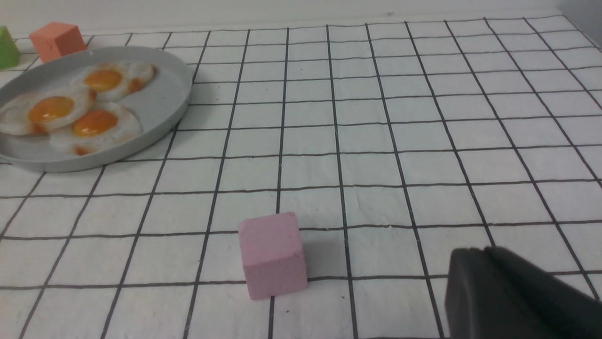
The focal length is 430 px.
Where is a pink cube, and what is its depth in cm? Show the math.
Location: (274, 269)
Edges: (265, 216), (280, 294)
Size in the image = √((280 - 265)² + (294 - 216)²) = 79 px
Actual size ≈ 4.8 cm
Distance from the camera = focal length × actual size / size in the image = 430 × 4.8 / 79 = 26.1 cm
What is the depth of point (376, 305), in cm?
25.3
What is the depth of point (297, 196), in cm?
32.1
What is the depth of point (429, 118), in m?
0.39
